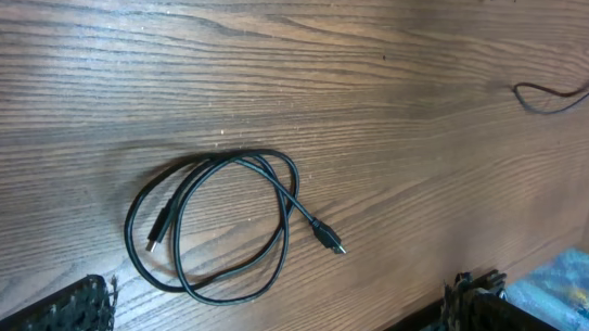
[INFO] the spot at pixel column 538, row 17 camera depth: 48 centimetres
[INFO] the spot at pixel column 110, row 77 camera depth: 21 centimetres
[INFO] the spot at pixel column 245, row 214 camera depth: 29 centimetres
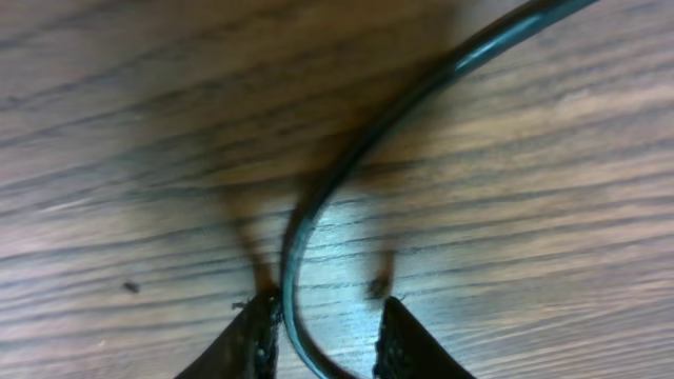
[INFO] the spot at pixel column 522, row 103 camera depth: 7 centimetres
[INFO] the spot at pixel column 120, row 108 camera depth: 7 centimetres
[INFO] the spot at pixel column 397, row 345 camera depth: 8 centimetres
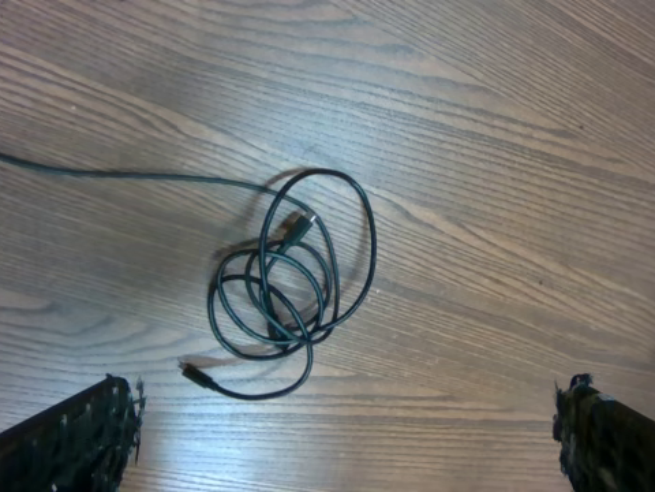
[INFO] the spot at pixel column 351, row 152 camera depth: 37 centimetres
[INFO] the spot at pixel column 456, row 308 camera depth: 42 centimetres
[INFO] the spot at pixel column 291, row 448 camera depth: 41 centimetres
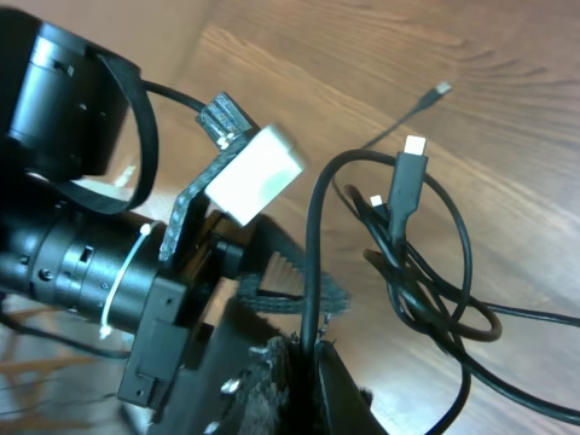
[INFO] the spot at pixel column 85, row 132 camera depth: 18 centimetres
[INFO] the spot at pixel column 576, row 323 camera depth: 35 centimetres
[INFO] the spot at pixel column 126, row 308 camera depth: 18 centimetres
